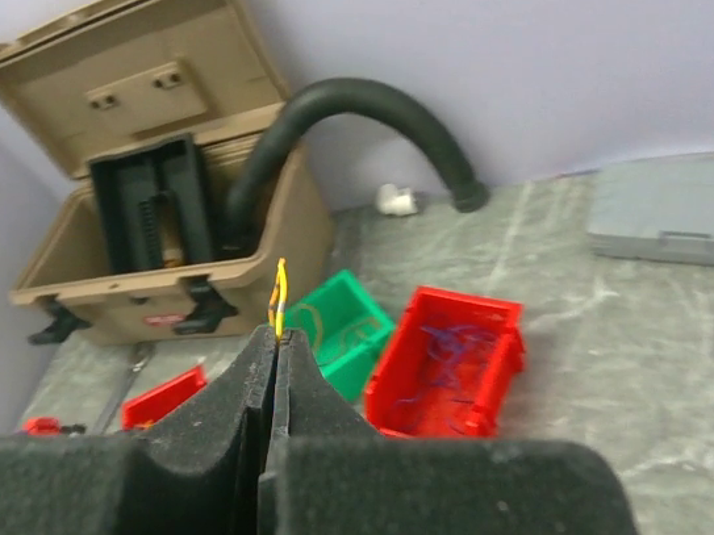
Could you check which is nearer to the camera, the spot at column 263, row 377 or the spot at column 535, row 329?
the spot at column 263, row 377

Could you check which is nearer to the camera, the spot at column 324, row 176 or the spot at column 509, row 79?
the spot at column 509, row 79

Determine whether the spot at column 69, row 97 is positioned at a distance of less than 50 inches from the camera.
yes

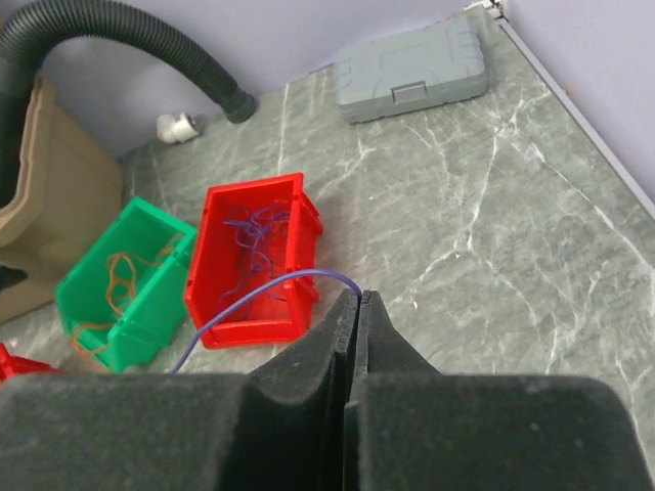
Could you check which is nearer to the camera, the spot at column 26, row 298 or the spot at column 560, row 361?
the spot at column 560, row 361

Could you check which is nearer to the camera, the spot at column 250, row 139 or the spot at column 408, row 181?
the spot at column 408, row 181

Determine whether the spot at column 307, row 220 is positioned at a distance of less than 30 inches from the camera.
yes

